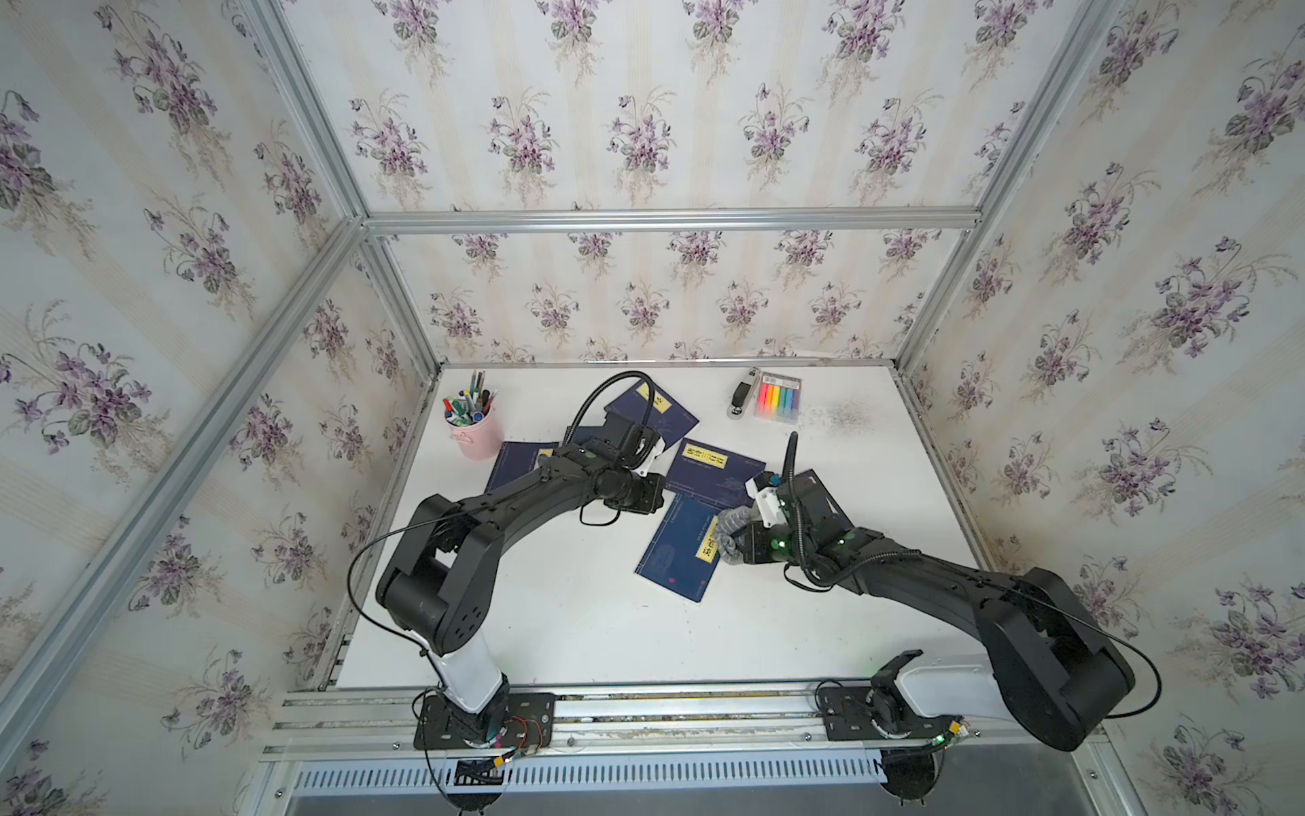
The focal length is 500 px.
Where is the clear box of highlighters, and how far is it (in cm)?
(778, 397), 115.9 cm
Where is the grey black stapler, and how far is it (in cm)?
(741, 400), 109.9 cm
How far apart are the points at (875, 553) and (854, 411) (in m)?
0.596
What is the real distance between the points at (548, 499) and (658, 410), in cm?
58.2
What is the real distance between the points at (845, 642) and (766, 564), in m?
0.210
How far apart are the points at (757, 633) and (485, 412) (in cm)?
65.2
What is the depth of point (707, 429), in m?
1.109
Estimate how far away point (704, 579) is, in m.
0.881
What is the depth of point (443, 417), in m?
0.988
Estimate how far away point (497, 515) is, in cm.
51.6
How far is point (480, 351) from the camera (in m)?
1.243
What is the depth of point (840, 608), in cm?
85.0
